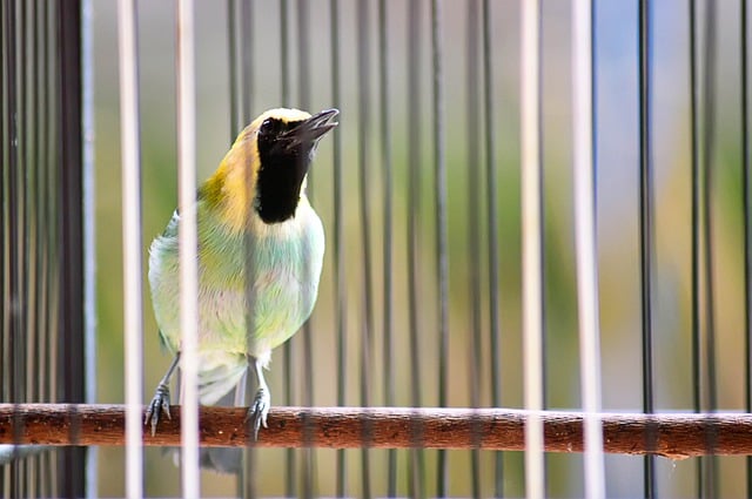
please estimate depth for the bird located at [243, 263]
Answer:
0.443 metres
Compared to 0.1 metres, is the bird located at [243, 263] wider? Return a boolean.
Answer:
False
